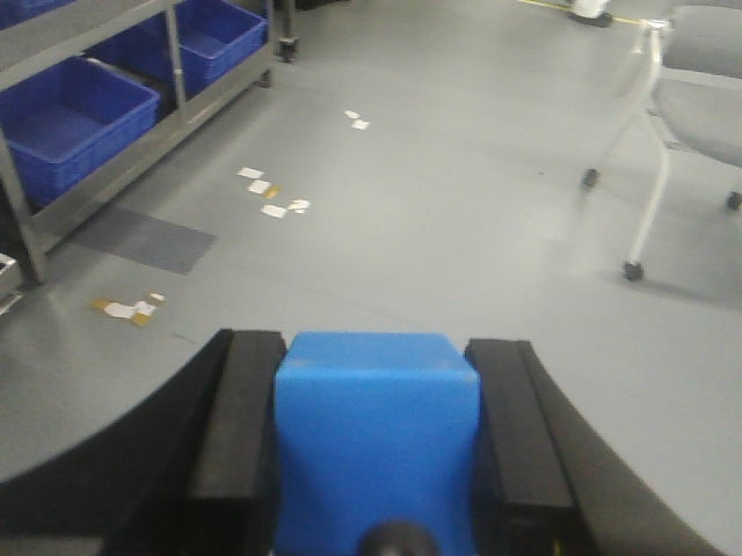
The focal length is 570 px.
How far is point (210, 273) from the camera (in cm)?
152.9
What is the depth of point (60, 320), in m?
1.350
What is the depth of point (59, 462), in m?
0.073
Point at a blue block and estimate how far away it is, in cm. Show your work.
Pixel: (377, 410)
Endpoints: (279, 444), (473, 445)
Apparent size = √((473 - 279)² + (445 - 444)²) = 194 px
Physical size ≈ 3.3 cm
Depth = focal length × physical size / apparent size = 570 × 3.3 / 194 = 9.7 cm
